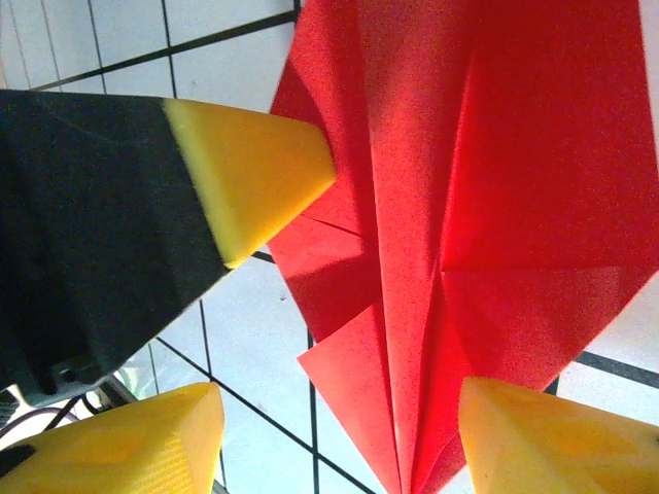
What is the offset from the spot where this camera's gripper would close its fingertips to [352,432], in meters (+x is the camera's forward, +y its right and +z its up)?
(0.077, 0.008, -0.042)

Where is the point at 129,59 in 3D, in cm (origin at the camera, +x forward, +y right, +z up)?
(24.6, -12.2, 11.8)

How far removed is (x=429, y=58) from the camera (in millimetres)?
115

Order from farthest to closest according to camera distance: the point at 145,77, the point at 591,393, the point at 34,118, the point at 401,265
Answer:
the point at 145,77, the point at 401,265, the point at 591,393, the point at 34,118

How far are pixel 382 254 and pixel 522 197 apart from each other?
0.050m

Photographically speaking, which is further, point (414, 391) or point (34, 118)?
point (414, 391)

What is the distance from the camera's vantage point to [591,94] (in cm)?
9.3

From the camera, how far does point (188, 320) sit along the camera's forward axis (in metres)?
0.276

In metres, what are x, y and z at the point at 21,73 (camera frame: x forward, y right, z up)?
(0.417, -0.319, 0.184)

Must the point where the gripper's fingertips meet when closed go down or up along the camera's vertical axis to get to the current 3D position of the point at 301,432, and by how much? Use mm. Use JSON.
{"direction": "down", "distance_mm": 61}

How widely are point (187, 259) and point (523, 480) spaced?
0.069 metres

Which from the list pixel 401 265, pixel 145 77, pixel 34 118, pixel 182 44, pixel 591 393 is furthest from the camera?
pixel 145 77

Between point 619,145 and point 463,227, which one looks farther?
point 463,227

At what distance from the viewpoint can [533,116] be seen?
102 mm

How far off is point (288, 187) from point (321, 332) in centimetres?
9.5

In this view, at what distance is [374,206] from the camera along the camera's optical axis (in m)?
0.141

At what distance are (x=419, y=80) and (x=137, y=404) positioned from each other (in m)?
0.110

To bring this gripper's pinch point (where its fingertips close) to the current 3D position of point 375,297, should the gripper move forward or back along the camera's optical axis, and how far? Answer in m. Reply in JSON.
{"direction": "forward", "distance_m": 0.058}

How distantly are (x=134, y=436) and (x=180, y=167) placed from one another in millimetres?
49

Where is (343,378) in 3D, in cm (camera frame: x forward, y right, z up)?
(16.8, 0.6, -5.2)

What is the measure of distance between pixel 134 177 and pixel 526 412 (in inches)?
3.27

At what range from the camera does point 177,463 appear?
70 millimetres

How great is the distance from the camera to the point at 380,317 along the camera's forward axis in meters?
0.149

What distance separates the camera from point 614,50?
0.290 ft

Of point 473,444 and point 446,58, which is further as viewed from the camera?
point 446,58

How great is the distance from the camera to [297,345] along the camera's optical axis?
19.6cm

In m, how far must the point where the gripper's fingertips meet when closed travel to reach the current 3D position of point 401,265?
0.058
